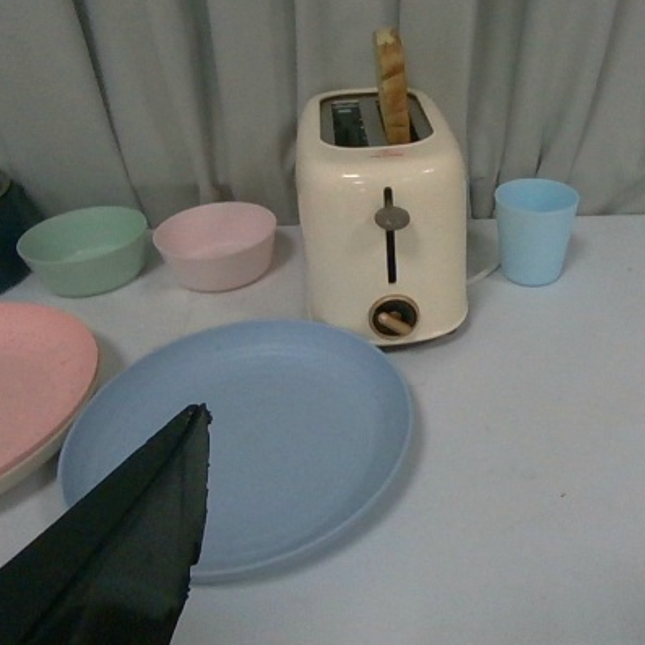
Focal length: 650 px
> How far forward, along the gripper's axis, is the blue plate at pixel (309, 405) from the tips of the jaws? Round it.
28 centimetres
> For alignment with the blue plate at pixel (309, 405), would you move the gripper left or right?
left
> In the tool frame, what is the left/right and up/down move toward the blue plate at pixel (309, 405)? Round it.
left 7 centimetres, down 26 centimetres
